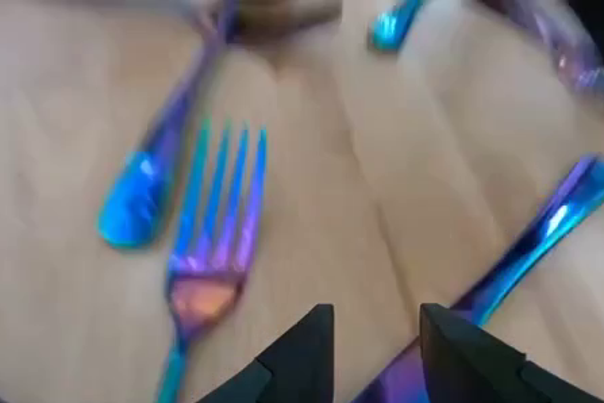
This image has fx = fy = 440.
Query: Robot: what's my move to the blue-purple handle at pixel (545,222) in my own frame, on all axes? No need to be exact.
Result: 7 centimeters right, 1 centimeter up and 7 centimeters forward to get there.
Query: Must the end effector translate rightward to align with the fork at pixel (214,203)? Write 1 for yes and 0 for no.
Result: 0
Query: In the gripper frame, how far must I translate up or down so I'm aligned with the fork at pixel (214,203)? No need to be exact.
Result: Looks like 2 centimeters up.
Query: What's the distance to the fork at pixel (214,203) from the camera position? No need to be exact.
Result: 15 centimeters, roughly.
